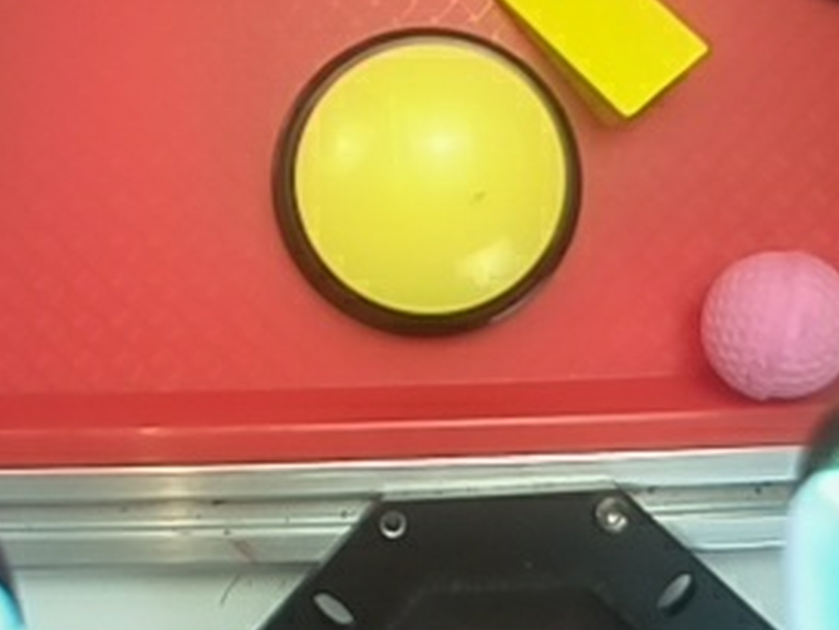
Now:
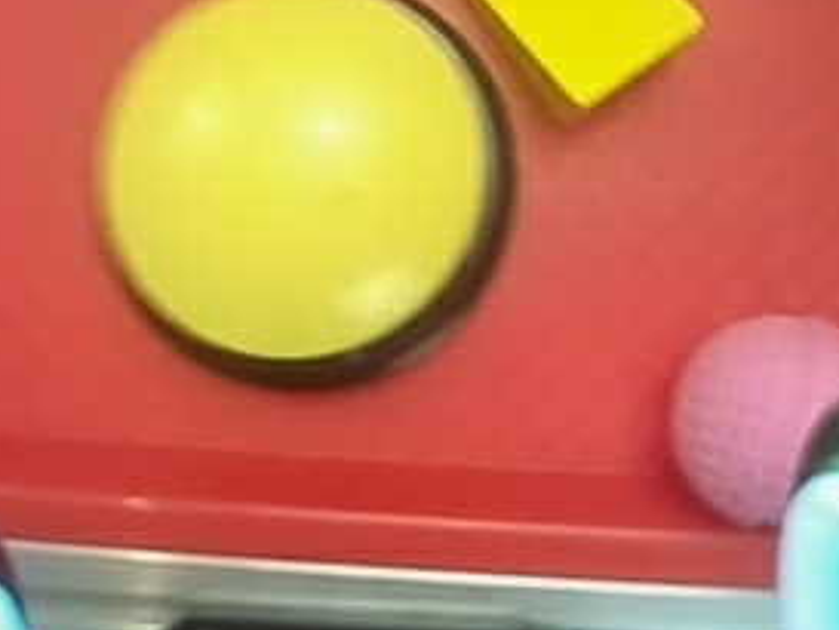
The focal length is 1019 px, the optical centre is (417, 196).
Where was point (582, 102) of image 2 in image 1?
[626, 114]
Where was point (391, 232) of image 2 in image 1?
[503, 218]
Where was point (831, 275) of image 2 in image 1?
[808, 219]
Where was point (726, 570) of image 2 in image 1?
[749, 434]
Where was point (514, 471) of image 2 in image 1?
[594, 381]
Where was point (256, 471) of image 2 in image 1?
[409, 398]
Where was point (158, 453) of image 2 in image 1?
[335, 392]
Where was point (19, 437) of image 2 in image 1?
[230, 392]
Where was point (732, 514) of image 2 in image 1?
[749, 392]
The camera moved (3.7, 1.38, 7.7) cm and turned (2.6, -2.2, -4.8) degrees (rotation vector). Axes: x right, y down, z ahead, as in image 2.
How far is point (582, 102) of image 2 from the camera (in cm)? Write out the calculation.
Same point in image 1: (626, 114)
Lens distortion: small
With the camera's turn undone = (626, 114) rotated by (-2.6, 2.2, 4.8) degrees = (671, 179)
Shift in x = 671 - 582 = 89 px
Pixels from centre = 671 - 417 = 254 px
Depth = (focal length · move right - pixels from centre · move ahead) / shift = (1019 · 3.7 - 254 · 7.7) / 89 = (3770.3 - 1955.8) / 89 = 1814.5 / 89 = 20.4 cm
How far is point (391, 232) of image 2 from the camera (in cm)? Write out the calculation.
Same point in image 1: (503, 218)
Lens distortion: small
With the camera's turn undone = (503, 218) rotated by (-2.6, 2.2, 4.8) degrees = (539, 273)
Shift in x = 539 - 391 = 148 px
Pixels from centre = 539 - 417 = 122 px
Depth = (focal length · move right - pixels from centre · move ahead) / shift = (1019 · 3.7 - 122 · 7.7) / 148 = (3770.3 - 939.4) / 148 = 2830.9 / 148 = 19.1 cm
